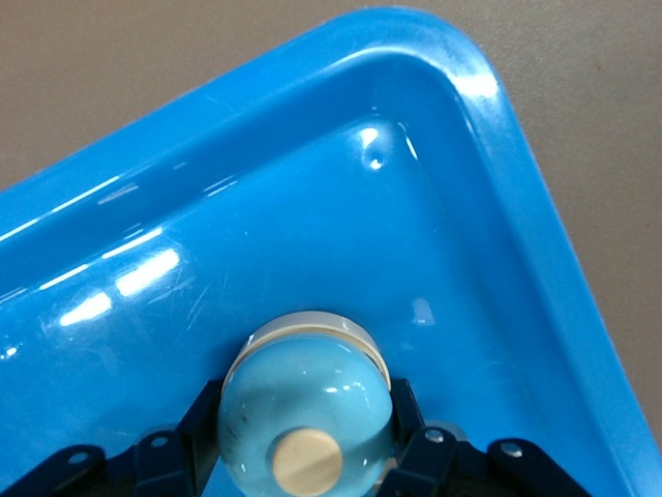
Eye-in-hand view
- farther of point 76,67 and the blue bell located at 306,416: Point 76,67.
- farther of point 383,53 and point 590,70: Point 590,70.
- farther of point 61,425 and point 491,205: Point 61,425.
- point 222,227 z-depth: 14.7 cm.
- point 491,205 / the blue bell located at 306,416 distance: 8.4 cm.
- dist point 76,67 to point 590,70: 18.7 cm.
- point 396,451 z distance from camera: 12.9 cm.
